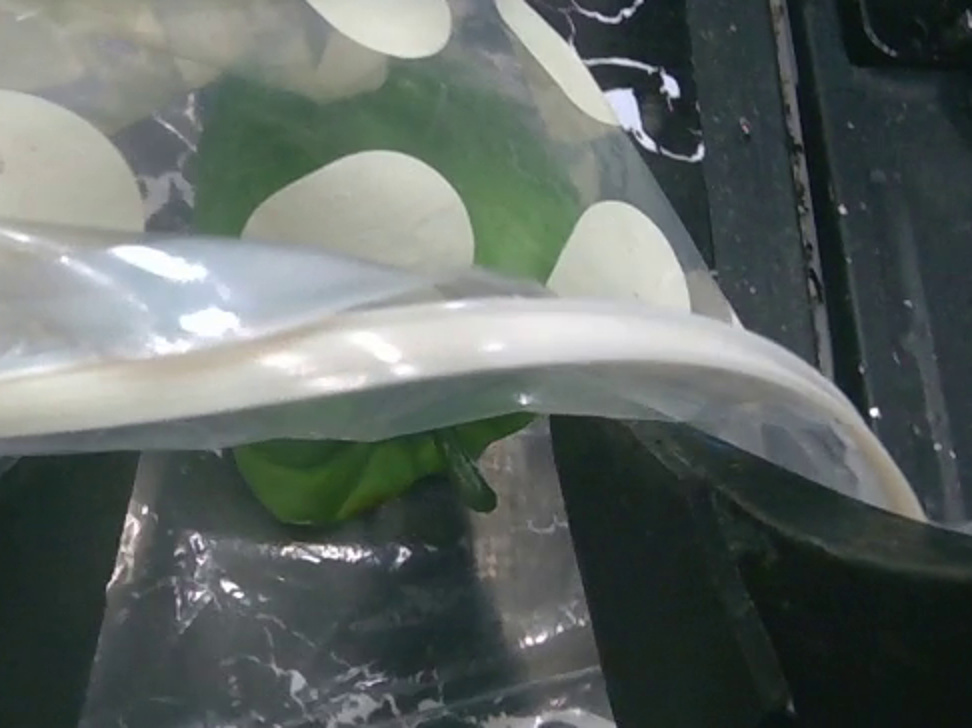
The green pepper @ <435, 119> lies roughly 5.7 cm from the fingertips.
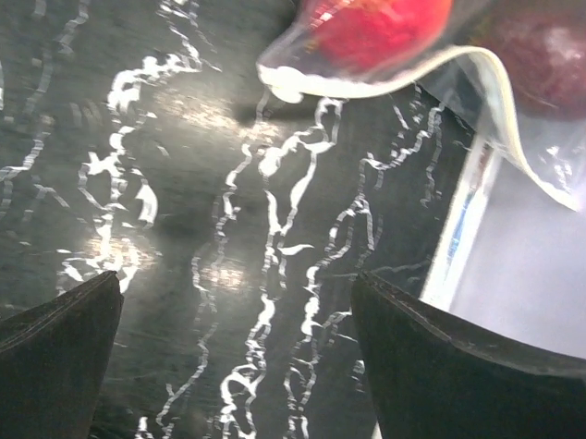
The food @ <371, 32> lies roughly 13.4 cm from the fingertips.
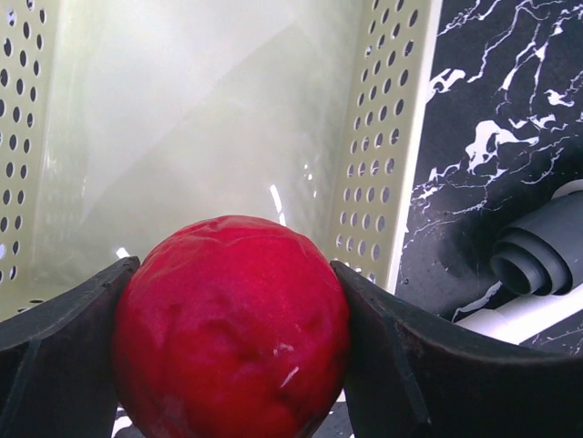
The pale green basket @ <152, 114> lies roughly 14.0 cm from the fingertips.
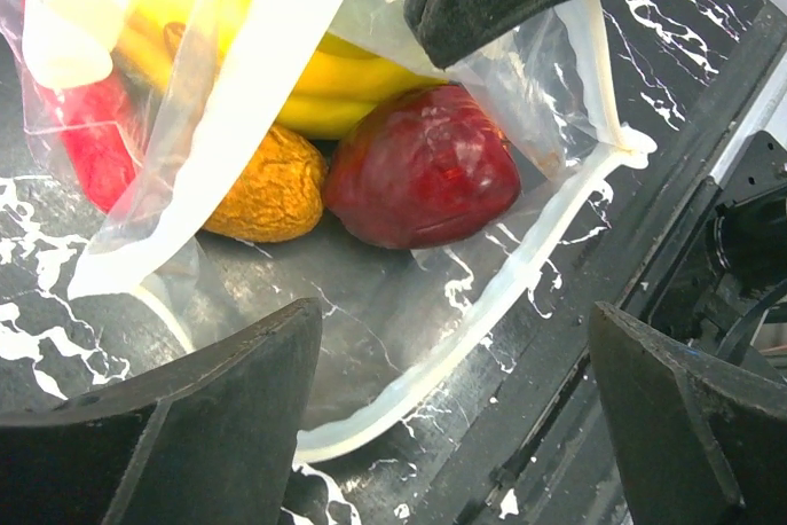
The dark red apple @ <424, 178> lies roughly 6.0 cm from the fingertips.
